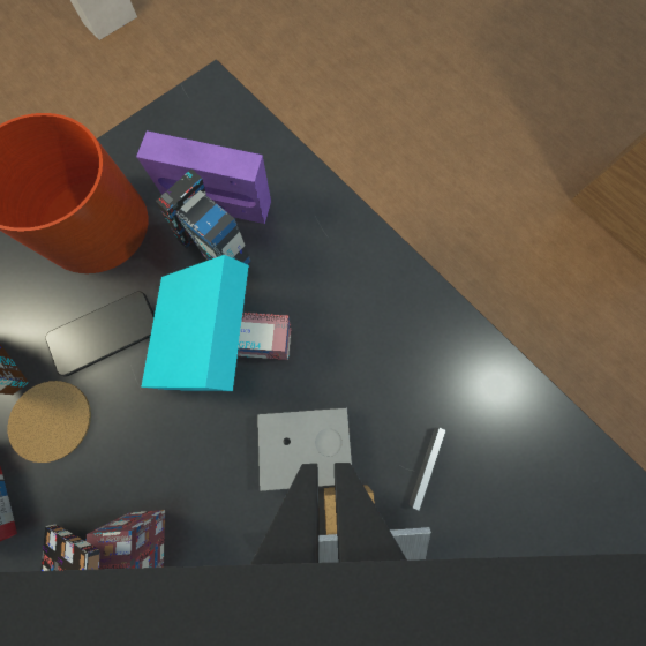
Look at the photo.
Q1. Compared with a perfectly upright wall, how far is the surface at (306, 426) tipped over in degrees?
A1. 90 degrees

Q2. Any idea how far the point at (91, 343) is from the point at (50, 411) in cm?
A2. 10cm

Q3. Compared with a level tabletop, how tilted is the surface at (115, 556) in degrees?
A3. 0 degrees

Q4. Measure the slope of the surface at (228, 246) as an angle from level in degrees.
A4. 90 degrees

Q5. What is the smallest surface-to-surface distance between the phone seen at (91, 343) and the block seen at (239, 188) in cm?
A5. 14cm

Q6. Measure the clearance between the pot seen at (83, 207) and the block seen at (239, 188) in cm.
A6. 3cm

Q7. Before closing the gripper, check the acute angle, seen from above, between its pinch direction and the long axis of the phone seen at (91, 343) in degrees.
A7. 26 degrees

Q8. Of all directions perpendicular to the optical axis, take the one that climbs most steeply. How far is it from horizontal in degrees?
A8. 14 degrees

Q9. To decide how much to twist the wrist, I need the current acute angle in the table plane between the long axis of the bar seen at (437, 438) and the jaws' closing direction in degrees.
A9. 65 degrees

